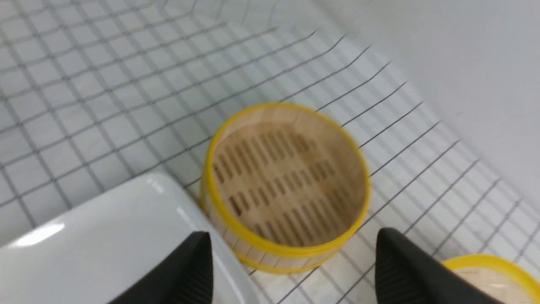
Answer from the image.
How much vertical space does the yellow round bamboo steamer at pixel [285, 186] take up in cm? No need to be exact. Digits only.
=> 6
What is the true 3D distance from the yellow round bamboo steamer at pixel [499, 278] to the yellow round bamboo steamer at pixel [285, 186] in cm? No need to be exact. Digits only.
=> 29
